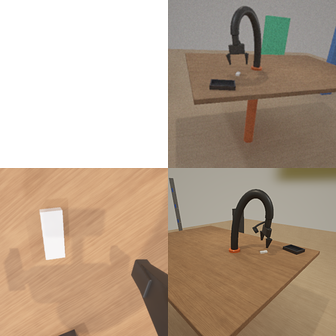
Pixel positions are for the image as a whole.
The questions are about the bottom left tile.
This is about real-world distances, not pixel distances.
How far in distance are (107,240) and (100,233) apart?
1.5cm

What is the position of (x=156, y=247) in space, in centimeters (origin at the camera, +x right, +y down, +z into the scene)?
(10.0, -0.6, 24.5)

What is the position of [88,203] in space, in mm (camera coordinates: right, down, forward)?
(5, -54, 185)

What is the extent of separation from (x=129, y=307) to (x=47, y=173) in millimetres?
246

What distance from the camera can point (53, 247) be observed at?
0.599 feet

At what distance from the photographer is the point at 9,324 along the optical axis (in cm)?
23.5

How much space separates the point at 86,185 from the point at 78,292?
0.15 meters

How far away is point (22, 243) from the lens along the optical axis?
0.18 meters

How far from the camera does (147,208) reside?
0.690ft

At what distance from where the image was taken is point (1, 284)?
0.20 metres

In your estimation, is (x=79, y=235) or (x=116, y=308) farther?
(x=116, y=308)

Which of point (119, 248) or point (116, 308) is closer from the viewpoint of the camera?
point (119, 248)

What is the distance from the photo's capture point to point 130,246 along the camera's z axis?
0.23 m

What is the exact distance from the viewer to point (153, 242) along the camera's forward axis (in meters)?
0.24

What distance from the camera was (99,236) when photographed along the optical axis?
0.21 m

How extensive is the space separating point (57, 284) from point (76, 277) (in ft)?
0.09

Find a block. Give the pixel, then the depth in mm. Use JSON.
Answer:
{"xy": [52, 232], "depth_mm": 174}
